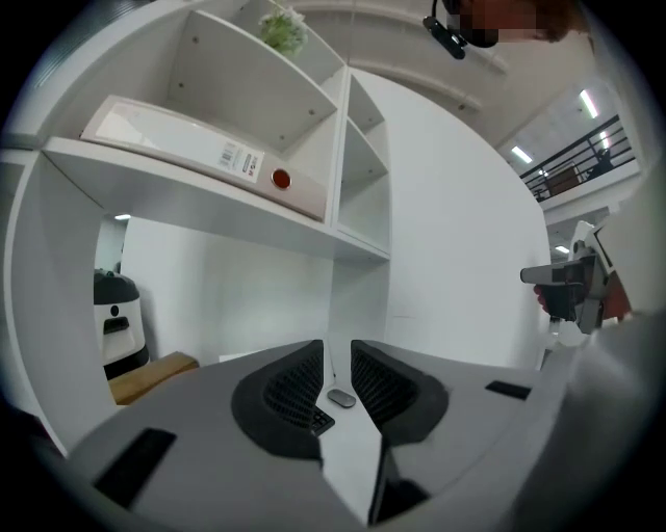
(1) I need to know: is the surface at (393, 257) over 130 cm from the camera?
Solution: no
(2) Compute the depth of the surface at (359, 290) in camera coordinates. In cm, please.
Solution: About 53.8 cm.
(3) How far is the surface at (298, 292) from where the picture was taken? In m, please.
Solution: About 0.672 m from the camera.
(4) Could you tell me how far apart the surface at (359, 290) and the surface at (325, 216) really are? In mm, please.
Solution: About 344 mm.
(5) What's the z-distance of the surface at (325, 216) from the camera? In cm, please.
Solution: The camera is 25.8 cm from the surface at (325, 216).
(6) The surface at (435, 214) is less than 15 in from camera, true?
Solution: no
